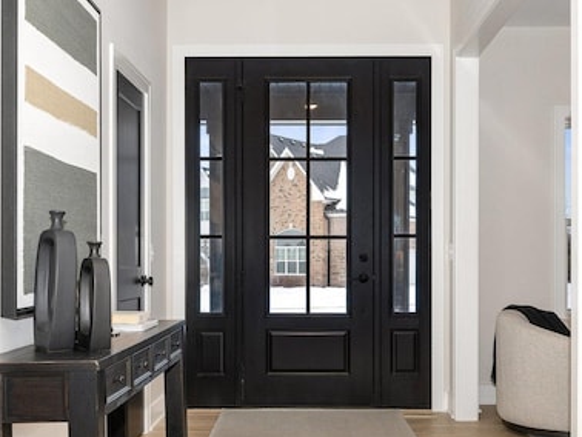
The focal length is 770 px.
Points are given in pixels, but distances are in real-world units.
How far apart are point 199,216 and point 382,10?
1.90 meters

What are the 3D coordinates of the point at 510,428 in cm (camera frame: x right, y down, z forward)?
(134, 128, 458)

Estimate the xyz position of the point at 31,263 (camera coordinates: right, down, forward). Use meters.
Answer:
(-0.87, 0.15, 2.60)

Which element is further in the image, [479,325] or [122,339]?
[479,325]

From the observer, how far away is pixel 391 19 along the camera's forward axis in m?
5.32

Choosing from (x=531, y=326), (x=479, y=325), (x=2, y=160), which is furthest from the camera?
(x=479, y=325)

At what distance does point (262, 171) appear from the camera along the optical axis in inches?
208

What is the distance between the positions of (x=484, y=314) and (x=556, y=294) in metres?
0.54

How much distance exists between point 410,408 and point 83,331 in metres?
3.22

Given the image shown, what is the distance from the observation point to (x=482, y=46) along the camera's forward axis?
482 centimetres

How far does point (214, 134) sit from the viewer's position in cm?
536

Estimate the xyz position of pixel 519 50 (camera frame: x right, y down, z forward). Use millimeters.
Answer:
(1668, -1226, 5622)

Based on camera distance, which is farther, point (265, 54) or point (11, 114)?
point (265, 54)

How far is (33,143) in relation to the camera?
8.66 feet

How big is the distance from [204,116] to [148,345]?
9.03 feet

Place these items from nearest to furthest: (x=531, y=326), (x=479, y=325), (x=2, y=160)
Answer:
1. (x=2, y=160)
2. (x=531, y=326)
3. (x=479, y=325)

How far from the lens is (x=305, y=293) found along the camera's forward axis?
5260 mm

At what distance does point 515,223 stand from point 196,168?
2314mm

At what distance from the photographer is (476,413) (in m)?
4.86

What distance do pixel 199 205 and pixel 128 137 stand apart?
111cm

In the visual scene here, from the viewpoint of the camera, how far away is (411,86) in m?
5.29

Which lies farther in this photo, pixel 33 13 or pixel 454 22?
pixel 454 22

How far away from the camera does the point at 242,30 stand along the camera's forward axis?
5.36 meters
